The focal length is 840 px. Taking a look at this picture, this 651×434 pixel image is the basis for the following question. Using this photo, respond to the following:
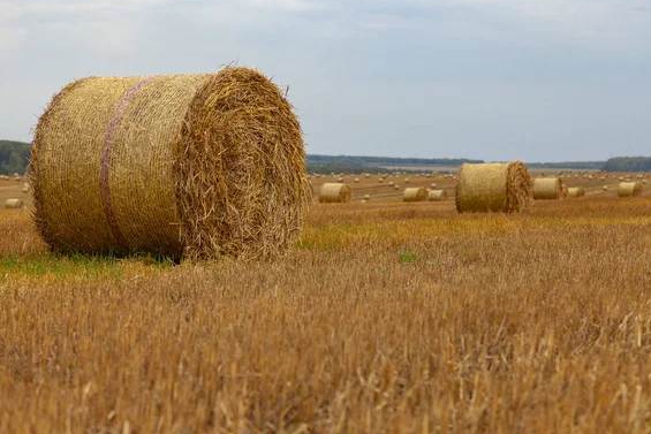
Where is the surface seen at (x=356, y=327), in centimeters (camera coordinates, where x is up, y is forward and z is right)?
(-59, 448, 16)

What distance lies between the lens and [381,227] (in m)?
14.7

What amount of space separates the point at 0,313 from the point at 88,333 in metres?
0.95

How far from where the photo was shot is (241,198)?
1002 cm

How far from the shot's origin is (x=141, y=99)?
957 centimetres

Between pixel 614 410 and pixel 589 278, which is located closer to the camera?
pixel 614 410

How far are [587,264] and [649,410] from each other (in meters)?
4.77

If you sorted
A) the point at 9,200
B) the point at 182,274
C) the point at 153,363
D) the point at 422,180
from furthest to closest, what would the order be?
1. the point at 422,180
2. the point at 9,200
3. the point at 182,274
4. the point at 153,363

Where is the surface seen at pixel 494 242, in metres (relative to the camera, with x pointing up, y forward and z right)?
(-0.34, 11.16, 2.24)

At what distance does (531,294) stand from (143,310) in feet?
8.64

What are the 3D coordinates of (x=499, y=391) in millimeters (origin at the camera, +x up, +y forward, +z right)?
(-725, 3496, 721)

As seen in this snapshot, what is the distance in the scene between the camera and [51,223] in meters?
10.2

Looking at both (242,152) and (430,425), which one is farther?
(242,152)

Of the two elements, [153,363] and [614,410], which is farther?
[153,363]

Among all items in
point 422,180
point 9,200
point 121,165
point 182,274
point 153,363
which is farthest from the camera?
point 422,180

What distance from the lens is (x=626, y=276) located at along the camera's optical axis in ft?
22.8

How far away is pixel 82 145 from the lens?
9.74 m

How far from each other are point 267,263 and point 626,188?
31.0 m

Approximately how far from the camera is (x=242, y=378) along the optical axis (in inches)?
141

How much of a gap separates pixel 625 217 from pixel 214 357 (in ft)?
53.1

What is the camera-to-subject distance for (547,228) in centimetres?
1415

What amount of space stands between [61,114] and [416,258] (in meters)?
4.56

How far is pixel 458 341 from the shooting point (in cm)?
452
